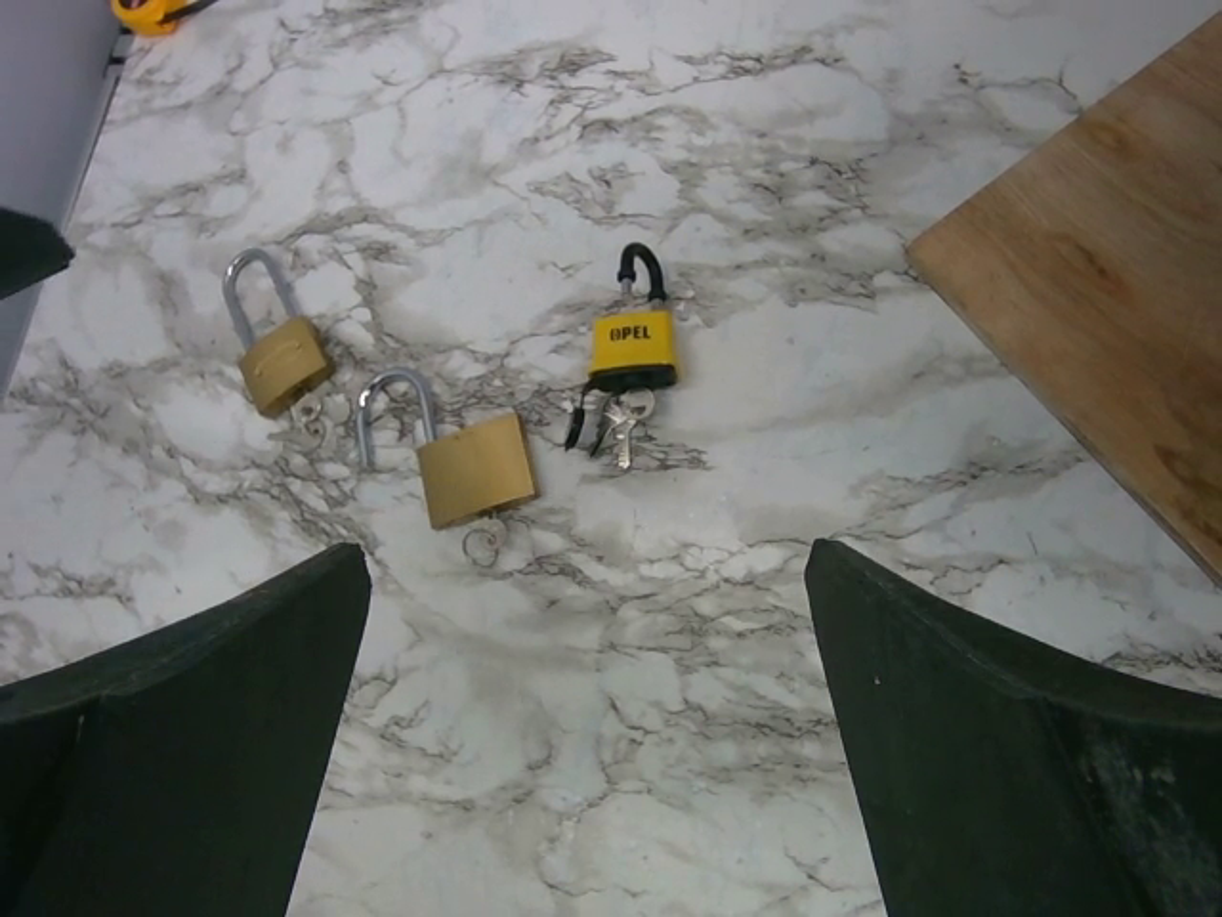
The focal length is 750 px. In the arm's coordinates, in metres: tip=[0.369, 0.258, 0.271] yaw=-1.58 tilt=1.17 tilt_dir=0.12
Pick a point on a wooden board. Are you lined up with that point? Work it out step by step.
Wooden board: at (1083, 262)
Spot straight below the gripper: (746, 630)
Offset right in the picture ~ 0.175 m
Offset up in the picture ~ 0.170 m
Picture right, in the arm's axes = (cos(yaw), sin(yaw)) = (cos(-1.58), sin(-1.58)) = (-0.009, -1.000)
Picture up, in the arm's axes = (-sin(yaw), cos(yaw)) = (1.000, -0.009)
Move = offset right * picture right + offset up * picture up = 0.175 * (-0.009, -1.000) + 0.170 * (1.000, -0.009) = (0.168, -0.177) m
New position = tip + move = (0.369, 0.258) + (0.168, -0.177) = (0.537, 0.081) m
Distance to move = sqrt(0.168**2 + (-0.177)**2) = 0.244 m
Lined up (within 0.02 m)? 0.244 >= 0.02, so no
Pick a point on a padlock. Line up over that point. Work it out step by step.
Padlock: at (281, 363)
Spot straight below the gripper: (746, 630)
Offset right in the picture ~ -0.285 m
Offset up in the picture ~ 0.172 m
Picture right, in the arm's axes = (cos(yaw), sin(yaw)) = (cos(-1.58), sin(-1.58)) = (-0.009, -1.000)
Picture up, in the arm's axes = (-sin(yaw), cos(yaw)) = (1.000, -0.009)
Move = offset right * picture right + offset up * picture up = -0.285 * (-0.009, -1.000) + 0.172 * (1.000, -0.009) = (0.175, 0.283) m
New position = tip + move = (0.369, 0.258) + (0.175, 0.283) = (0.544, 0.541) m
Distance to move = sqrt(0.175**2 + 0.283**2) = 0.333 m
Lined up to begin with (within 0.02 m)? 0.333 >= 0.02, so no
